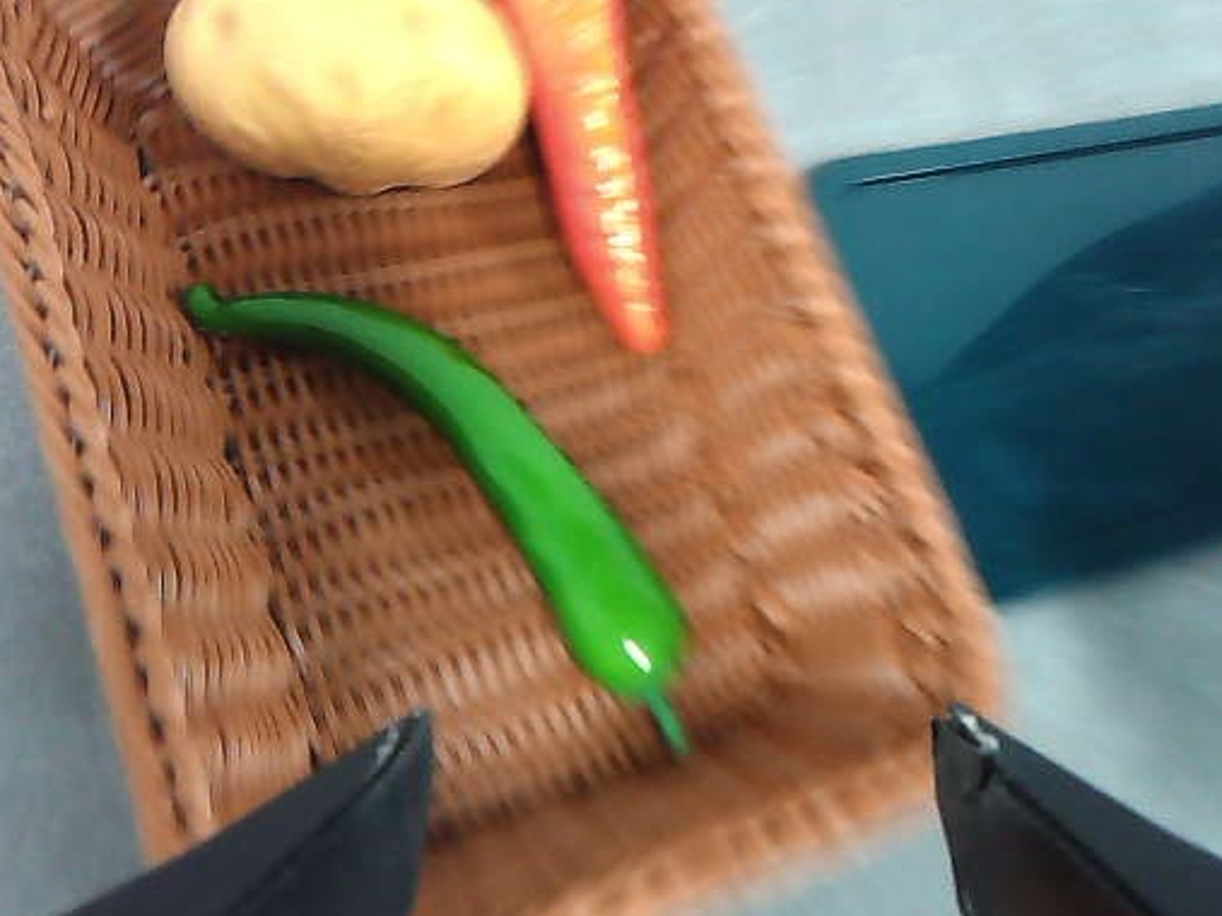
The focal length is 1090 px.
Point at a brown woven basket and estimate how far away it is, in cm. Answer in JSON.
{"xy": [866, 644], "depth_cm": 29.2}
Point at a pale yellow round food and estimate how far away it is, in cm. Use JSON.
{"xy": [345, 61], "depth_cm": 28.2}
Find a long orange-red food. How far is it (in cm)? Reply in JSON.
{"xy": [589, 124], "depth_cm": 31.2}
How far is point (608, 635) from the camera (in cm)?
27.6
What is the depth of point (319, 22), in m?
0.281
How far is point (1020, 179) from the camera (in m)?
0.406
